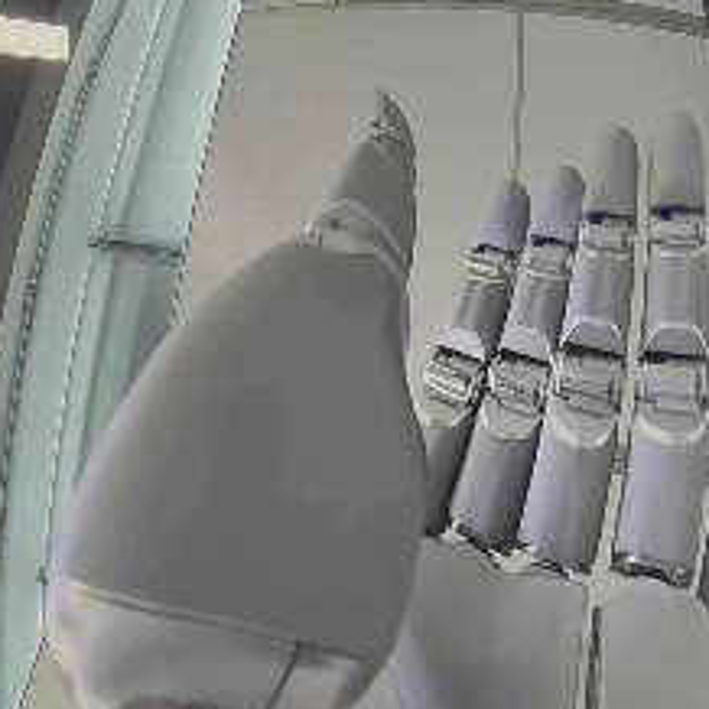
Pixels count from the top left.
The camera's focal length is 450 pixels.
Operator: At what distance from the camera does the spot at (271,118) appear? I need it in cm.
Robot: 114.7 cm
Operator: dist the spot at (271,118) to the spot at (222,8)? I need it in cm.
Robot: 122.3 cm
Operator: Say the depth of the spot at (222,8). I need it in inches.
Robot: 74.5 in
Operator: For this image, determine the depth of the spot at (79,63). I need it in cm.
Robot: 154.7 cm
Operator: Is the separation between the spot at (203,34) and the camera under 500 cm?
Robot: Yes
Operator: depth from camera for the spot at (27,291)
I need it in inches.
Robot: 61.7 in
